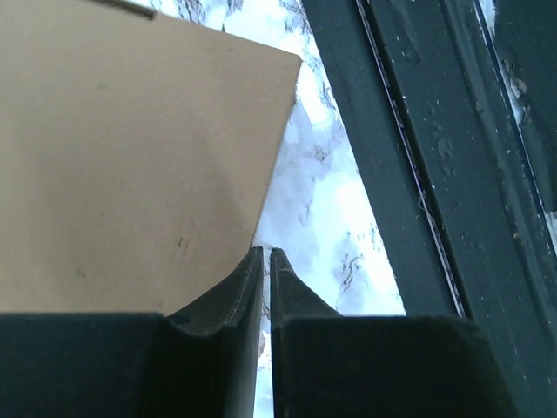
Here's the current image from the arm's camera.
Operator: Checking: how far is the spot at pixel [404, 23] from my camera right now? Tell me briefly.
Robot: Around 20.1 cm.
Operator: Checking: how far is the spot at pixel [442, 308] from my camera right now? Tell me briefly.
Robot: Around 21.1 cm.
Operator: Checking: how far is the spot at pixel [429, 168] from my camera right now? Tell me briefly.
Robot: Around 20.6 cm.
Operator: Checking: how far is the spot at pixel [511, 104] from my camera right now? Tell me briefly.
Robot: Around 20.2 cm.
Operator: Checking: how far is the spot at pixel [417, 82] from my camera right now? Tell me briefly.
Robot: Around 20.3 cm.
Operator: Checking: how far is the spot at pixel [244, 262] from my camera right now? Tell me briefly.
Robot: Around 12.4 cm.
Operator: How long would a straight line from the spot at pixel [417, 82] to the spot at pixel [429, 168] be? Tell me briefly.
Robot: It's about 5.2 cm.
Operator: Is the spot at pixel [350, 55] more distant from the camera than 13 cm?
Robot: yes
